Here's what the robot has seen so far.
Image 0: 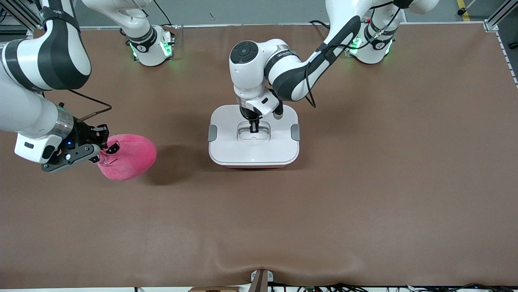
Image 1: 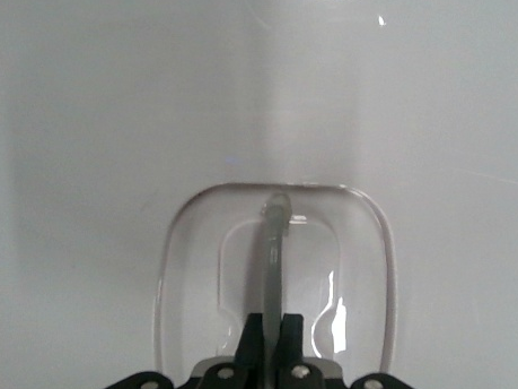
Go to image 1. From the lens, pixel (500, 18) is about 0.16 m away.
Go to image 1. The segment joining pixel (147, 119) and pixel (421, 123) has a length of 0.11 m.
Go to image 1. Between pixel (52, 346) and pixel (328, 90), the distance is 0.15 m.
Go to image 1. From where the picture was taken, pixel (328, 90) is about 0.17 m away.
